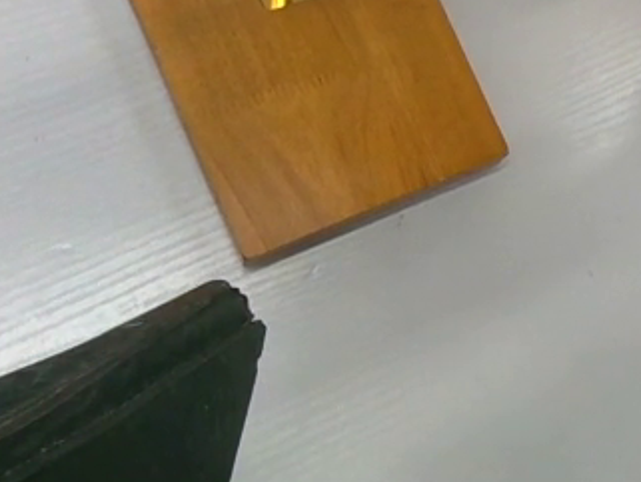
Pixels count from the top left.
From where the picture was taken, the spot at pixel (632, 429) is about 37.4 centimeters away.
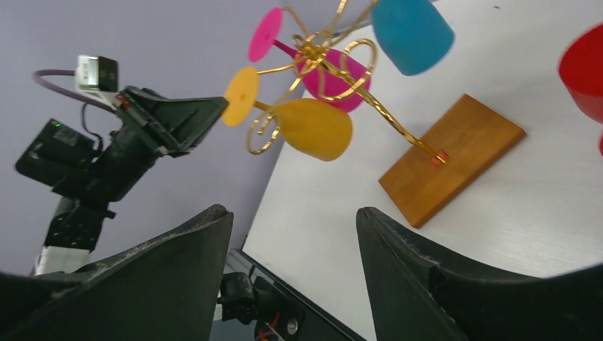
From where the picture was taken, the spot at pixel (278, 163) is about 91.5 centimeters away.
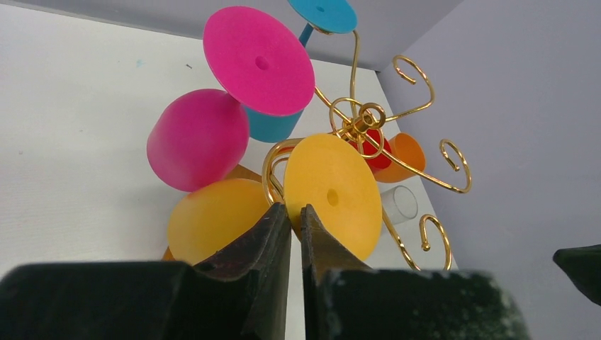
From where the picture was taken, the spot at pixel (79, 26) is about 49.2 centimeters away.
